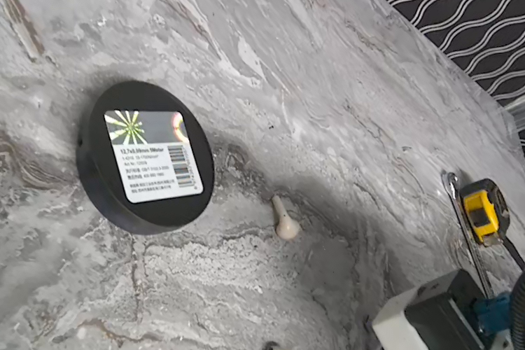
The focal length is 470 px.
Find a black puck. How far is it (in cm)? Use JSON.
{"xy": [143, 150], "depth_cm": 25.7}
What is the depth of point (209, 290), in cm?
28.6
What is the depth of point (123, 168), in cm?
24.5
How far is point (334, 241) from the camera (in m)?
0.38
